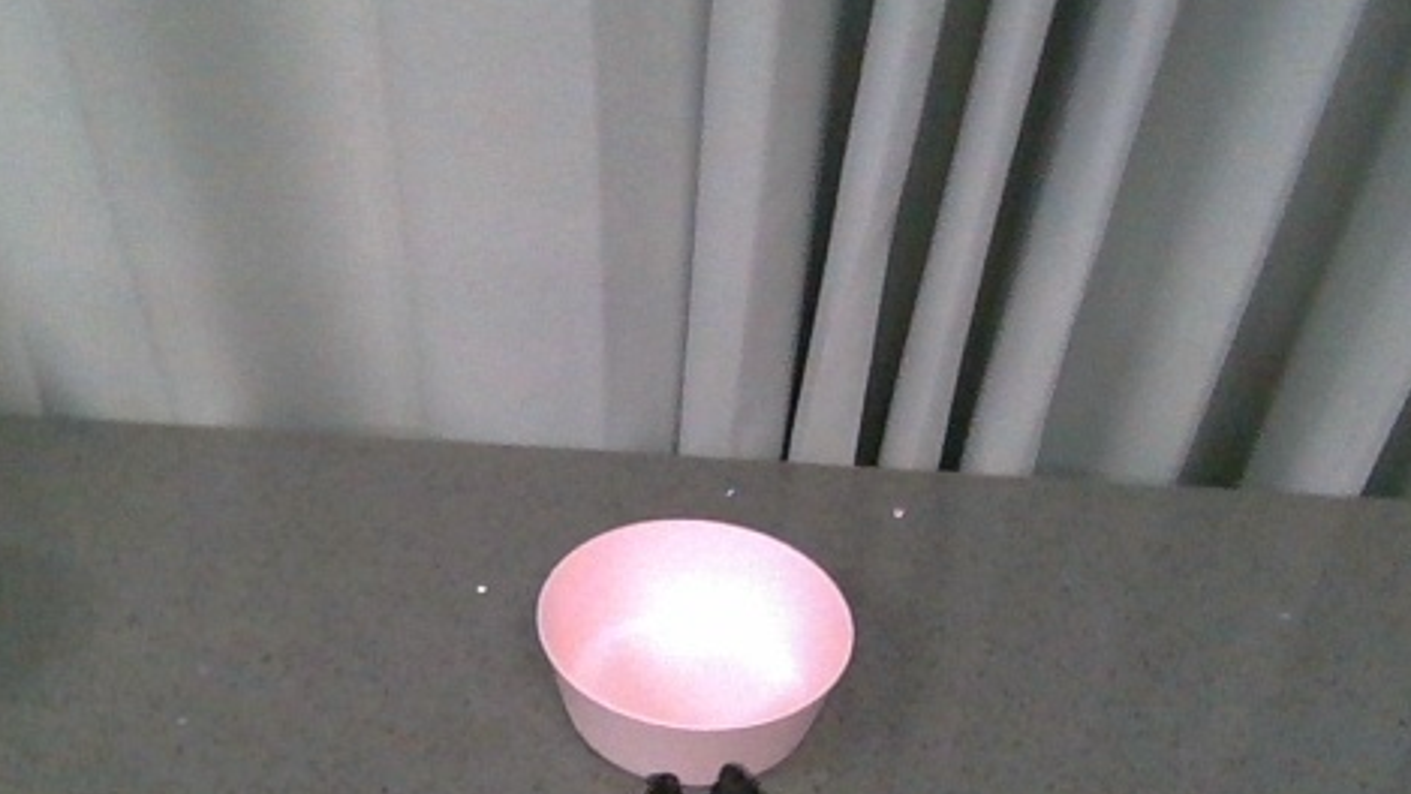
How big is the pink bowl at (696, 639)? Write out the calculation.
Actual size ≈ 11.4 cm
Edges: (546, 652), (849, 652)
Size in the image = 849 - 546 = 303 px
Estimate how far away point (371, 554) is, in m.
0.552
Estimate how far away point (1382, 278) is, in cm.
55.0
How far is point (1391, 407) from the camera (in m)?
0.576
